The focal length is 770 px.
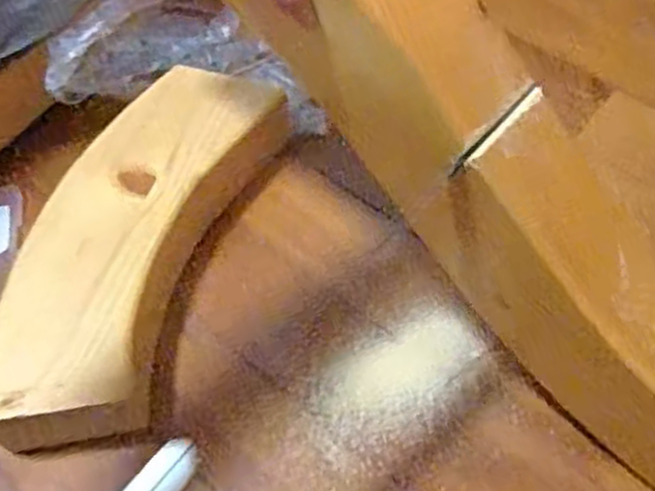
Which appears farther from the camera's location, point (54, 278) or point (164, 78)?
point (164, 78)

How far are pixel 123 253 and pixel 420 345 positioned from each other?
24.4cm

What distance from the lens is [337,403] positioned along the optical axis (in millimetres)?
592

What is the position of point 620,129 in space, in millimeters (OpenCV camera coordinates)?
(291, -116, 753)

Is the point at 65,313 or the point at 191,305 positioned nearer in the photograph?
the point at 65,313

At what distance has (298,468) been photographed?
567mm

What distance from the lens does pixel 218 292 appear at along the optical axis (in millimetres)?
643

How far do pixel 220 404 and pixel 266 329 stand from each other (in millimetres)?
72

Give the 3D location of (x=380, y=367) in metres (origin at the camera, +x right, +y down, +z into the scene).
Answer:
(0.042, 0.096, 0.606)

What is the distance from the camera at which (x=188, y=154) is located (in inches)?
25.21

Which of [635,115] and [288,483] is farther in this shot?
[635,115]

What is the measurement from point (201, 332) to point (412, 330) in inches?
6.72

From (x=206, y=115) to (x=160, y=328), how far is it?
18.2 cm

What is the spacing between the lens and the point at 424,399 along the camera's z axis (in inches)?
23.18

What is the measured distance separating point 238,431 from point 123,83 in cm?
32.6

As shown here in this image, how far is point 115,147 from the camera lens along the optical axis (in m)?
0.647

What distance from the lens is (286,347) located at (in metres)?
0.621

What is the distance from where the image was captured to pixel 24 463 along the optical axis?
1.943ft

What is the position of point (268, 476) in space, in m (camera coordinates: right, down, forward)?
(-0.043, 0.168, 0.565)

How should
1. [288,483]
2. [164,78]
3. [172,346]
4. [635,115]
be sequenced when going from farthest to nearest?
[635,115] > [164,78] > [172,346] > [288,483]

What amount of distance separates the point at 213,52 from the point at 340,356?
1.038 ft

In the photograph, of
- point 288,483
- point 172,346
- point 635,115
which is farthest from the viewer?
point 635,115

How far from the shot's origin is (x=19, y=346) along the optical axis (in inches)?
21.77
